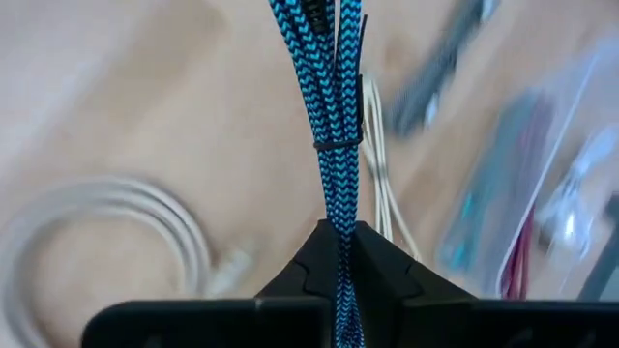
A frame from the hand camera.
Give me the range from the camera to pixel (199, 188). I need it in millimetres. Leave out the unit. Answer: 225
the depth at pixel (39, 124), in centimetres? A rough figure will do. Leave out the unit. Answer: 21
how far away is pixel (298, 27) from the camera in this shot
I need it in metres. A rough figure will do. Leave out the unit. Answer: 0.08
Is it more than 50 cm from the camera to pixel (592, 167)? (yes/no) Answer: no
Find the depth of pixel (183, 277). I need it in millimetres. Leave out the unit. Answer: 220
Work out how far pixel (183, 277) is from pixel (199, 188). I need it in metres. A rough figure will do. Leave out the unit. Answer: 0.06
